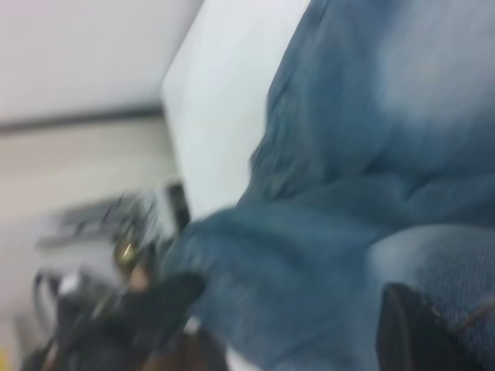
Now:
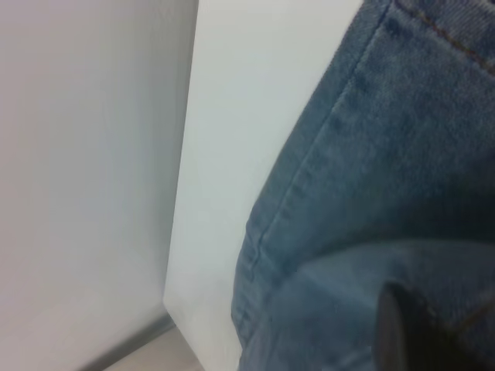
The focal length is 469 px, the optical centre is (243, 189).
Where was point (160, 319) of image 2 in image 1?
[149, 107]
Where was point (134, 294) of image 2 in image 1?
[147, 52]
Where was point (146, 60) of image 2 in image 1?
out of view
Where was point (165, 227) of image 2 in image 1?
out of view
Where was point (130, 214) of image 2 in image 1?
out of view
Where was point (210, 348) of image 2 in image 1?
[198, 129]
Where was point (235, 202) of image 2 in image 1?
out of view
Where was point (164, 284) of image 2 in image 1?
[174, 60]
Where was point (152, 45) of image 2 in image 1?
out of view
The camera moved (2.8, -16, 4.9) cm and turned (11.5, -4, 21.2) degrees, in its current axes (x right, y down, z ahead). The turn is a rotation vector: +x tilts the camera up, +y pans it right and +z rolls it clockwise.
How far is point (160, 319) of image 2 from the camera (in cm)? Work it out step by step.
In image 1: (149, 107)
Lens distortion: small
Without the rotation = (149, 107) rotated by (-11.5, 4, -21.2) degrees = (177, 233)
Disparity in y = 233 - 319 = -86 px
Pixels from centre = 233 - 189 = 44 px
Depth = (focal length * move down - pixels from centre * move ahead) / disparity = (469 * (-16) - 44 * 4.9) / (-86) = (-7504 - 215.6) / (-86) = -7719.6 / (-86) = 89.8 cm
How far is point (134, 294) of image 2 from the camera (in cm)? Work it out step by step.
In image 1: (147, 52)
Lens distortion: small
Without the rotation = (147, 52) rotated by (-11.5, 4, -21.2) degrees = (158, 185)
Disparity in y = 185 - 294 = -109 px
Pixels from centre = 185 - 189 = -4 px
Depth = (focal length * move down - pixels from centre * move ahead) / disparity = (469 * (-16) - (-4) * 4.9) / (-109) = (-7504 - (-19.6)) / (-109) = -7484.4 / (-109) = 68.7 cm
